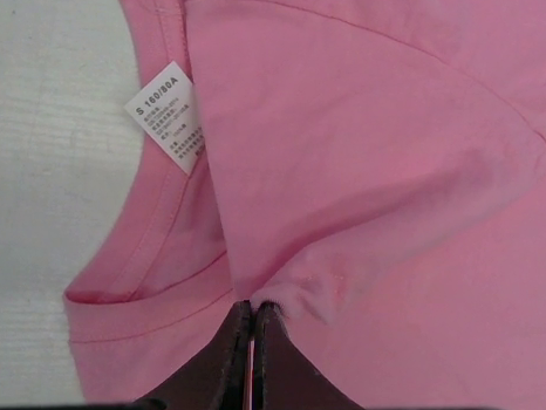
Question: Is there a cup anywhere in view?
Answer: No, there isn't.

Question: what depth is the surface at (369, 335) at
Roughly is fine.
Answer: 24 cm

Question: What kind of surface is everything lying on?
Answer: A pale, whitish surface

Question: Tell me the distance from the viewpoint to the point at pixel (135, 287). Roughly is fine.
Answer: 21 cm

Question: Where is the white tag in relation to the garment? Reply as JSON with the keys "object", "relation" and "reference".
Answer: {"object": "white tag", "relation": "on", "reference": "pink garment"}

